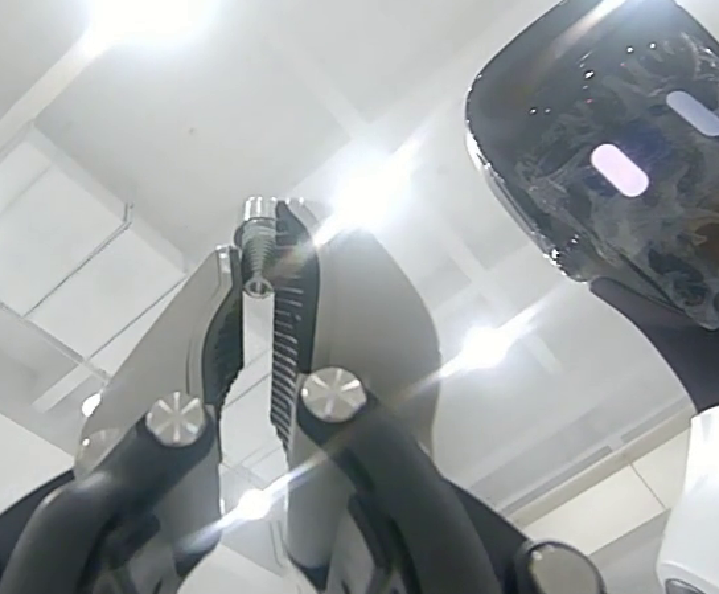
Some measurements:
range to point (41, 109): 8.2 feet
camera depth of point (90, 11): 7.7 feet
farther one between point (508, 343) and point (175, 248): point (508, 343)
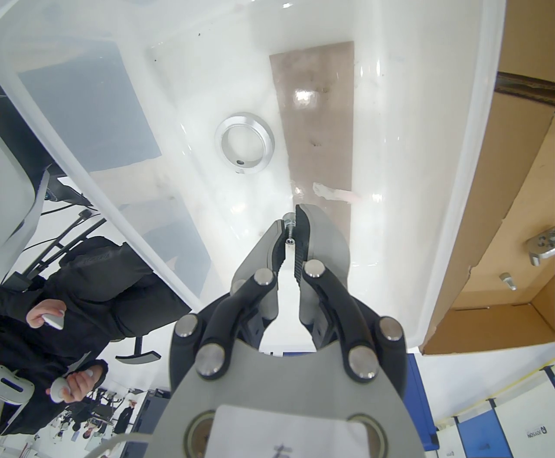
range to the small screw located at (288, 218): 0.4 feet
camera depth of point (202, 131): 0.6 feet
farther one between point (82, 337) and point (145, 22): point (82, 337)
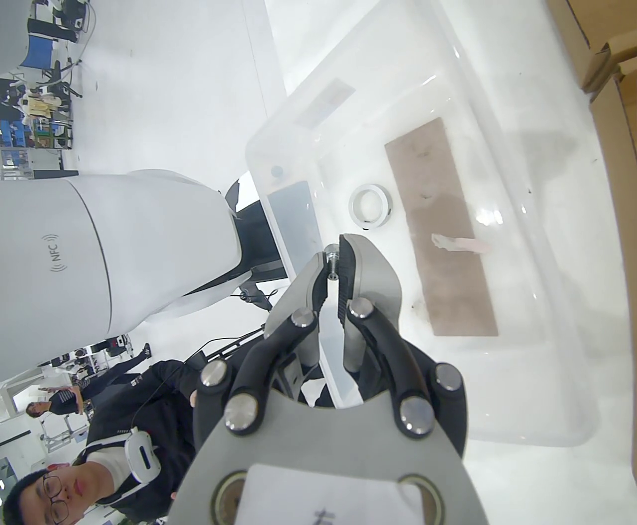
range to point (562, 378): 0.7 feet
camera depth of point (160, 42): 5.1 feet
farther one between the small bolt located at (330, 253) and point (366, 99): point (366, 99)
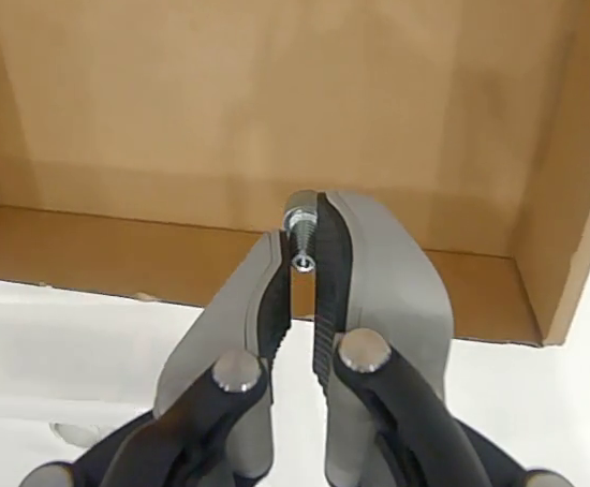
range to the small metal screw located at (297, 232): 0.4 feet
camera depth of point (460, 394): 1.1 feet
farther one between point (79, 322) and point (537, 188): point (79, 322)
